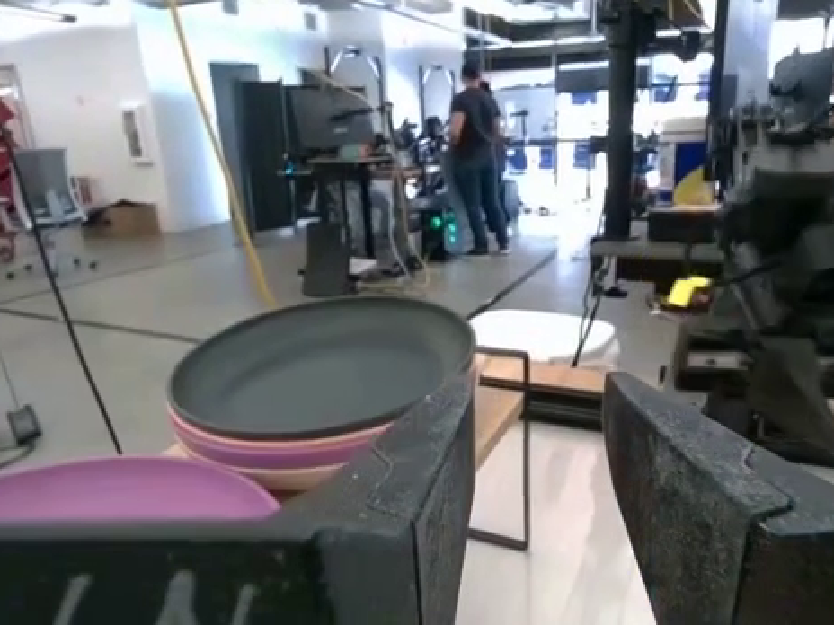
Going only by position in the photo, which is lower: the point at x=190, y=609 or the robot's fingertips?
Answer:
The point at x=190, y=609.
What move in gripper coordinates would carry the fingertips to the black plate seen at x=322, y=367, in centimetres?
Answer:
13 cm left; 13 cm down; 28 cm forward.
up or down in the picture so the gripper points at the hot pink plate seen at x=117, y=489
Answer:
Down.
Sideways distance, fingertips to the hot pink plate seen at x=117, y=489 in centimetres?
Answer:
20 cm left.
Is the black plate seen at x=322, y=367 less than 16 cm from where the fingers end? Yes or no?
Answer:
No.
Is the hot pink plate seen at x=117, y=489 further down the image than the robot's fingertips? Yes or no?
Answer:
Yes.
